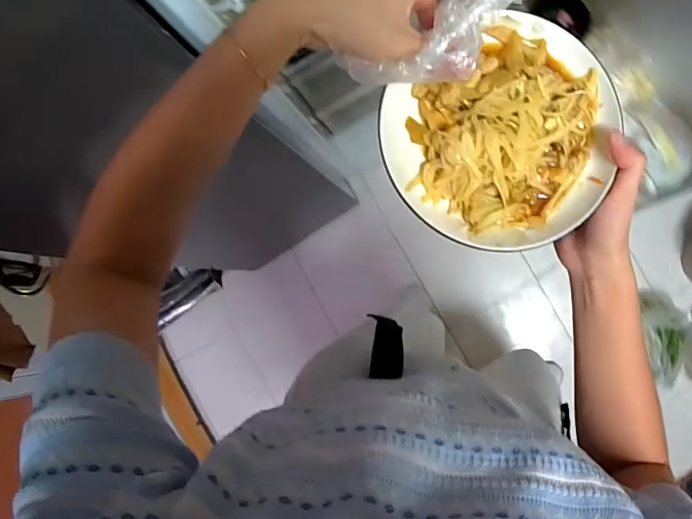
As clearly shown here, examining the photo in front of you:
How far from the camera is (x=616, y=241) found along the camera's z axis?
1.072 feet

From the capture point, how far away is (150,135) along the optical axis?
0.271 m

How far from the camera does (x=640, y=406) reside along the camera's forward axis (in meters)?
0.350

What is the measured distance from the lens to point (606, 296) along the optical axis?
348 mm

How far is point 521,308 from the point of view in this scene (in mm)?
1319

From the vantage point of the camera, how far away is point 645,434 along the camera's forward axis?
34.6 cm

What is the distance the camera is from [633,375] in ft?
1.147

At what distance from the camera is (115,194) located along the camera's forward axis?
0.904ft

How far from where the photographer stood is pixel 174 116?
0.271 metres
